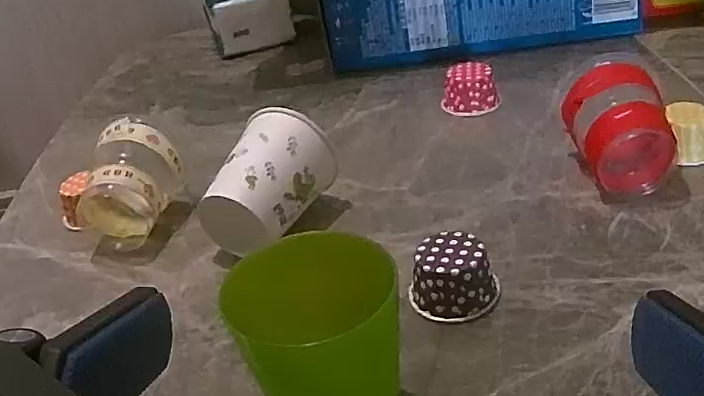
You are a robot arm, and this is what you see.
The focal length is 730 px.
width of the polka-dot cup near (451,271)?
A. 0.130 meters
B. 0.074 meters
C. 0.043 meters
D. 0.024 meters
C. 0.043 meters
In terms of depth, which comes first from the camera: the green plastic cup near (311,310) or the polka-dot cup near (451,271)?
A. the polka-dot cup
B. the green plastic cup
B. the green plastic cup
